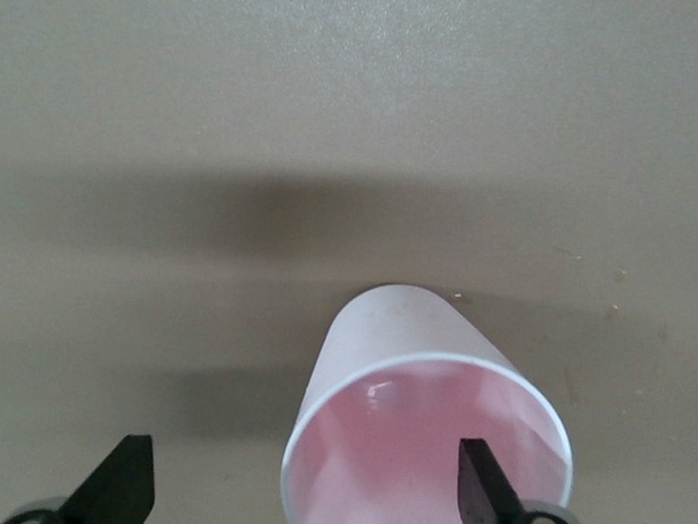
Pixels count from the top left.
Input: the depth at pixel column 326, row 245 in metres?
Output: 0.200 m
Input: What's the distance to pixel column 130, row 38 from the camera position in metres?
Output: 0.177 m
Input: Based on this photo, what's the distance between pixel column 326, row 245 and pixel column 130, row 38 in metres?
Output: 0.100 m
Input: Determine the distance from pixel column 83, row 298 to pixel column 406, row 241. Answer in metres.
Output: 0.129 m
